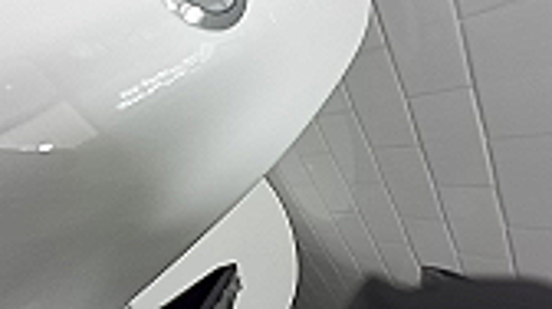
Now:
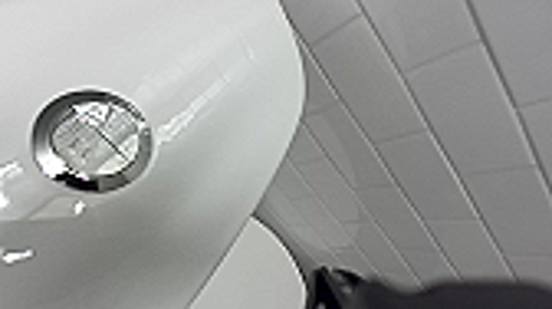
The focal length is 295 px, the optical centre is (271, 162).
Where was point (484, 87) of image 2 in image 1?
[544, 40]
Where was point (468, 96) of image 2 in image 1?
[523, 51]
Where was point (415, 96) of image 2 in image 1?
[467, 47]
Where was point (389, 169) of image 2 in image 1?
[416, 127]
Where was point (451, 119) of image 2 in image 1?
[498, 76]
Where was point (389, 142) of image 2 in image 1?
[424, 98]
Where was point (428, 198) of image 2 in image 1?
[448, 162]
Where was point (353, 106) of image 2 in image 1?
[397, 54]
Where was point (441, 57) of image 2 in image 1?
[509, 3]
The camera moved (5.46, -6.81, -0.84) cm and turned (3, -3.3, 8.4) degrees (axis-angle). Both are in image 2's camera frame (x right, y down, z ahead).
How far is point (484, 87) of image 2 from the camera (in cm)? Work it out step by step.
Same point in image 1: (544, 40)
Lens distortion: small
With the camera's turn undone = (544, 40) rotated by (-3, 3.3, -8.4) degrees = (549, 11)
Disparity in y = 11 - 87 = -76 px
Pixels from centre = 11 - 162 = -151 px
Depth = (focal length · move down - pixels from centre · move ahead) / disparity = (295 · (-6.81) - (-151) · (-0.84)) / (-76) = (-2008.95 - 126.84) / (-76) = -2135.79 / (-76) = 28.1 cm
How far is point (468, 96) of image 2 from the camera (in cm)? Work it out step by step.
Same point in image 1: (523, 51)
Lens distortion: small
With the camera's turn undone = (523, 51) rotated by (-3, 3.3, -8.4) degrees = (529, 26)
Disparity in y = 26 - 96 = -70 px
Pixels from centre = 26 - 162 = -136 px
Depth = (focal length · move down - pixels from centre · move ahead) / disparity = (295 · (-6.81) - (-136) · (-0.84)) / (-70) = (-2008.95 - 114.24) / (-70) = -2123.19 / (-70) = 30.3 cm
